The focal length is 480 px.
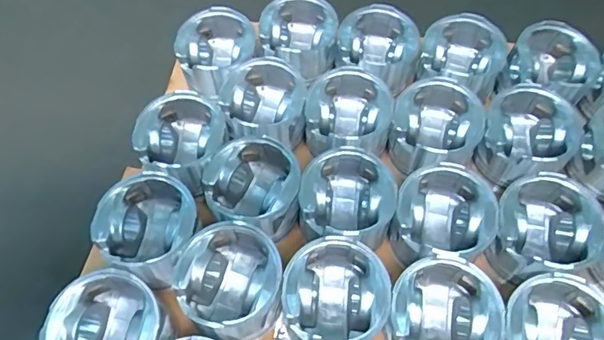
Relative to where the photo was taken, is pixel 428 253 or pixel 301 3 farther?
pixel 301 3

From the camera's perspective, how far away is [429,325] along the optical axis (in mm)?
522

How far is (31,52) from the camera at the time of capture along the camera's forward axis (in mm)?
2110

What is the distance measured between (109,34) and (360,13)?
1.621 meters

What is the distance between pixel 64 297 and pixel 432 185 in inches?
16.67

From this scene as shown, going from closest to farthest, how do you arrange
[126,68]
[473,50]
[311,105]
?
1. [311,105]
2. [473,50]
3. [126,68]

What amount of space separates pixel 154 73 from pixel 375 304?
1.698 metres

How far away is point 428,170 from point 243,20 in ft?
1.107

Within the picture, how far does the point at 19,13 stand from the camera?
202.4 cm

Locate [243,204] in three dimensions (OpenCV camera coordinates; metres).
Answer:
(-0.074, 0.043, 0.602)

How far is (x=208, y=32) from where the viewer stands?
2.315 feet

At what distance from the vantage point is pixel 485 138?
2.016ft

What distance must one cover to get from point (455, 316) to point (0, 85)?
92.51 inches

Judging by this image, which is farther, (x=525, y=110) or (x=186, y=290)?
(x=525, y=110)

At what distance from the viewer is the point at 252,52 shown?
65.9 centimetres

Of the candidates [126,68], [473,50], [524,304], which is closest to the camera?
[524,304]

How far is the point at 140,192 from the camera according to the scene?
1.852ft

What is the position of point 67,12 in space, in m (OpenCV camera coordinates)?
(-0.978, -0.653, 1.990)

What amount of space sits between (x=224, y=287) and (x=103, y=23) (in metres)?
1.782

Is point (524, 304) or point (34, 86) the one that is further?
point (34, 86)

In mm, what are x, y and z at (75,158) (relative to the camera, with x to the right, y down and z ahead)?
(-1056, -55, 2228)

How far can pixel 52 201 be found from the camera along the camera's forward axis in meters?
2.261

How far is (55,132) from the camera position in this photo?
7.306 feet
